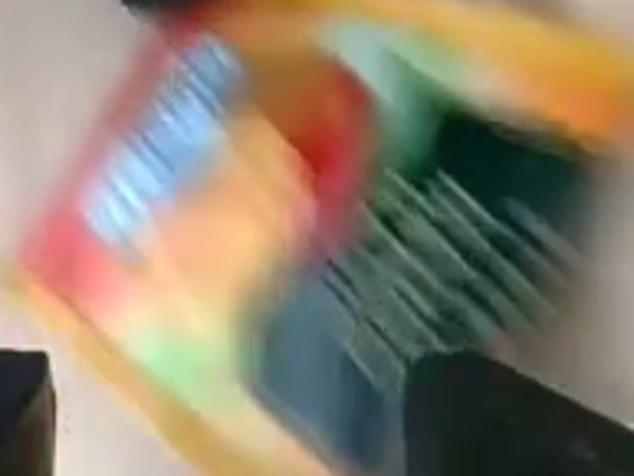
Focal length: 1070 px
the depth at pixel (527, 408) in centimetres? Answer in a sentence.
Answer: The camera is 9.2 cm from pixel (527, 408).
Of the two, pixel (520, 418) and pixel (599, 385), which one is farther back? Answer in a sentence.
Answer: It's pixel (599, 385).
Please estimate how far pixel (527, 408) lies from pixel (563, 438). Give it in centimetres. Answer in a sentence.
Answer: I'd say 0.5 cm.
